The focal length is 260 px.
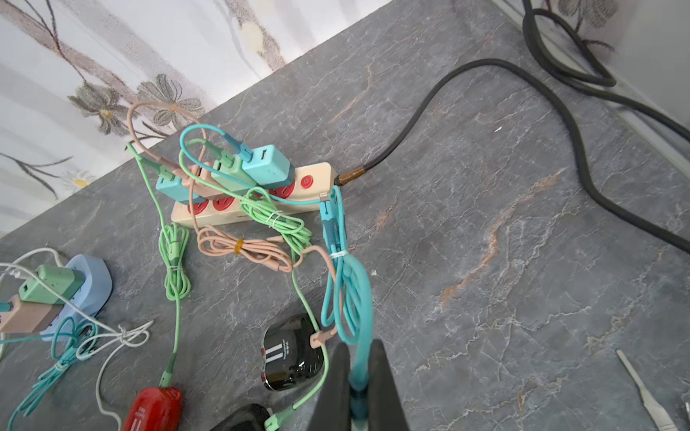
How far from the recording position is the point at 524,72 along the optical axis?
0.959 feet

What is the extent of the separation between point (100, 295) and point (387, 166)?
44.8 centimetres

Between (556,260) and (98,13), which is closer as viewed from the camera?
(556,260)

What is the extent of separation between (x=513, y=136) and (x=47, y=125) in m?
0.751

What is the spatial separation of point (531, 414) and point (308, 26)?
21.75 inches

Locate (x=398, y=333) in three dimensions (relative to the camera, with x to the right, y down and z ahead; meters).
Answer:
(0.051, 0.104, 0.248)

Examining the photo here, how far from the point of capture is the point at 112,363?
1.195 feet

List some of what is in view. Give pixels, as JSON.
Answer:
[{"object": "teal cable", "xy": [352, 291]}]

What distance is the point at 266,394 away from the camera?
0.273 meters

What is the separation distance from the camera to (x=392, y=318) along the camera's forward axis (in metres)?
0.255

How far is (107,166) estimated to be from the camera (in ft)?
1.905

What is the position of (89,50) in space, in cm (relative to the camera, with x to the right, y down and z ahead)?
(-39.7, -24.0, 42.2)

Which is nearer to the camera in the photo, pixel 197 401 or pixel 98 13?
pixel 197 401

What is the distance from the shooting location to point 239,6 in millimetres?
416

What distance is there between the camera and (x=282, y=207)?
13.04 inches

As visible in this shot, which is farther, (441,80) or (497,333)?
(441,80)

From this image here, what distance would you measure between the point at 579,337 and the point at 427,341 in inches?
4.54

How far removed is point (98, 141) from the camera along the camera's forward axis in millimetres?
535
